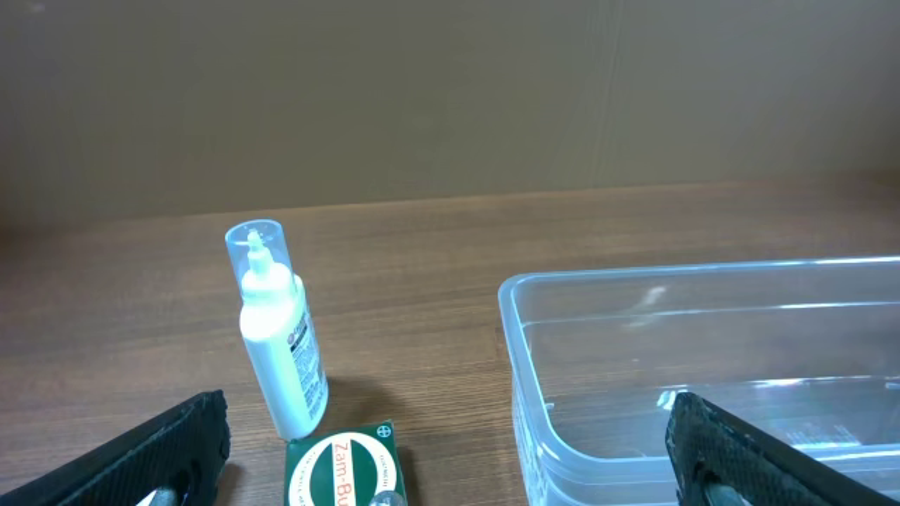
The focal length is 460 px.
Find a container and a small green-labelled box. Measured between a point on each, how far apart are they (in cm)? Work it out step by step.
Container: at (764, 335), depth ≈ 30.3 cm
Small green-labelled box: at (342, 470), depth ≈ 24.1 cm
Gap in the image plane ≈ 27.4 cm
Depth gap = 30.3 - 24.1 = 6.2 cm
Total distance = √(gap in the image plane² + depth gap²) = √(27.4² + 6.2²) = 28.1 cm
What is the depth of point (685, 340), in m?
0.301
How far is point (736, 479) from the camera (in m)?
0.073
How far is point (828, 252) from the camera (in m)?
0.479
